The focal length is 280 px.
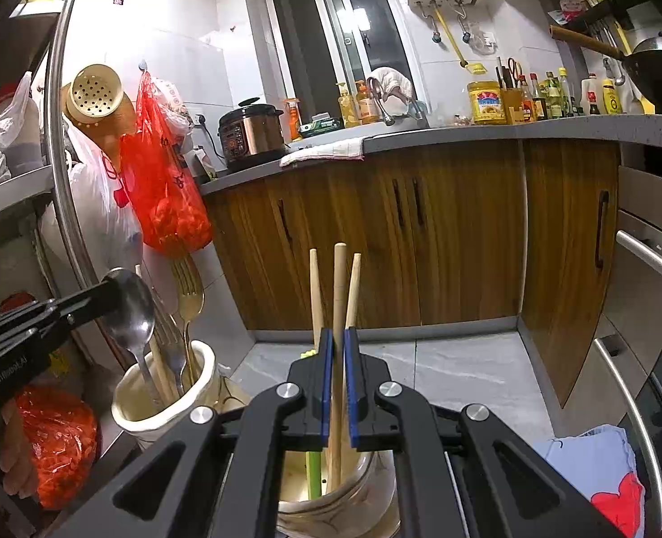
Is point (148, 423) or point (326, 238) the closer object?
point (148, 423)

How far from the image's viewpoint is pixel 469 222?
81.3 cm

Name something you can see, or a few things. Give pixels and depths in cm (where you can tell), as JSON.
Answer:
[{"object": "green utensil", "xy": [313, 470]}, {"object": "gold fork", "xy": [190, 299], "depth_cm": 17.1}, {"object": "wooden chopstick", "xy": [339, 281]}, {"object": "red bag", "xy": [164, 200], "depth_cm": 73.5}, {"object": "spoon", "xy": [130, 308], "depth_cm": 13.7}]

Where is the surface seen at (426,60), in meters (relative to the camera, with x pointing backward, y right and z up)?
(-1.034, 0.475, 1.045)

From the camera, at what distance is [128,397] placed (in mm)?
131

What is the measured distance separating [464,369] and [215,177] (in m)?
1.234

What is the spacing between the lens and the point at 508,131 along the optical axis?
2.083 feet

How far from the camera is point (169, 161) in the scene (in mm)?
728

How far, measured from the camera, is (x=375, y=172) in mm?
830

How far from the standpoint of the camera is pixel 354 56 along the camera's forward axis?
1.237 metres

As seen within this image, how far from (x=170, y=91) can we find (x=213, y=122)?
0.404 metres

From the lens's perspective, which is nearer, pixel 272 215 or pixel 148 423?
pixel 148 423

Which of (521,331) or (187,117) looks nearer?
(187,117)

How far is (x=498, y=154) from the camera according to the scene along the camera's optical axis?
693 mm

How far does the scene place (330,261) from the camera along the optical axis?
1007 millimetres

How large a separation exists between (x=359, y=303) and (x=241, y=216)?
567 millimetres

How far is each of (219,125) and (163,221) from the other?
52.4 cm

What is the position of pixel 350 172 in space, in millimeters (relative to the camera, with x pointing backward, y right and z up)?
(-851, 61, 311)
